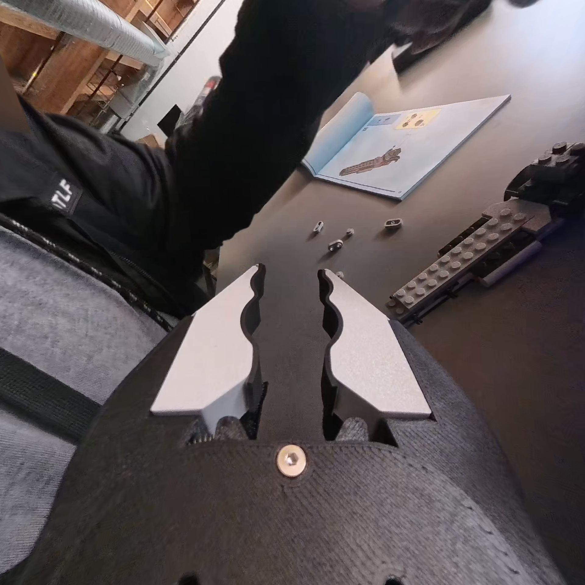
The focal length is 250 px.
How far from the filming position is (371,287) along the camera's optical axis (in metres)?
0.196

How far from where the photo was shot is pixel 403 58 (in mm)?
396

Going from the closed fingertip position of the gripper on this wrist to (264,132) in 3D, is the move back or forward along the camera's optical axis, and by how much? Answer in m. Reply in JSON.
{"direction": "forward", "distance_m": 0.078}

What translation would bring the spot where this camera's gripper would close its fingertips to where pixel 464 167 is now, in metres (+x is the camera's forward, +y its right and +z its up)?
(0.051, 0.144, 0.089)

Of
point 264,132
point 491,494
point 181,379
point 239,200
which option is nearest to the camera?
point 491,494

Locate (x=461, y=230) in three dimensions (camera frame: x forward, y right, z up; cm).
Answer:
(17.3, 11.9, 4.3)

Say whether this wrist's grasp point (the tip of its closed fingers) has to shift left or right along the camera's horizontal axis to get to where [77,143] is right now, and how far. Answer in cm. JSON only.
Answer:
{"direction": "left", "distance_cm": 21.2}

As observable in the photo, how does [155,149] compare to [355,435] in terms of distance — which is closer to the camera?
[355,435]

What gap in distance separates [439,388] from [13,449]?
8.26 inches

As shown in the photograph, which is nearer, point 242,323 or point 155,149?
point 242,323

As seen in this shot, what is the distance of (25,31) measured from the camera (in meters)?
3.328

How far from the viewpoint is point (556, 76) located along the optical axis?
0.196 meters

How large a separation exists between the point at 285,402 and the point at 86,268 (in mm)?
207

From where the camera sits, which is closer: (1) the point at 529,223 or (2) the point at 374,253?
(1) the point at 529,223

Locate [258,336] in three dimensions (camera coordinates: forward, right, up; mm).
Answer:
(253, -35, -45)

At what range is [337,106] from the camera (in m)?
0.528

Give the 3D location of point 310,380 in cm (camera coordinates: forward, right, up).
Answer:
(18.2, 1.3, -6.5)

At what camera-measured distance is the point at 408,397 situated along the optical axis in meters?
0.068

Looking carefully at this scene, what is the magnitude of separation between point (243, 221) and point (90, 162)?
16.5 centimetres

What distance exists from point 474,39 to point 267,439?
518 mm

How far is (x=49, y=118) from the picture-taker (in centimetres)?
24.9

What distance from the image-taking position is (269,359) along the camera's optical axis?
222 millimetres

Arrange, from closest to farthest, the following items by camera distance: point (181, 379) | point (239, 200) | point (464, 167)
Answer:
point (181, 379), point (464, 167), point (239, 200)

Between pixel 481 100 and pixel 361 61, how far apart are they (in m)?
0.139

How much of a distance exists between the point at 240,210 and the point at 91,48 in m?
6.033

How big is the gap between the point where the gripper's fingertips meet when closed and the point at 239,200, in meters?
0.185

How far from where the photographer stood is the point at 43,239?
198 mm
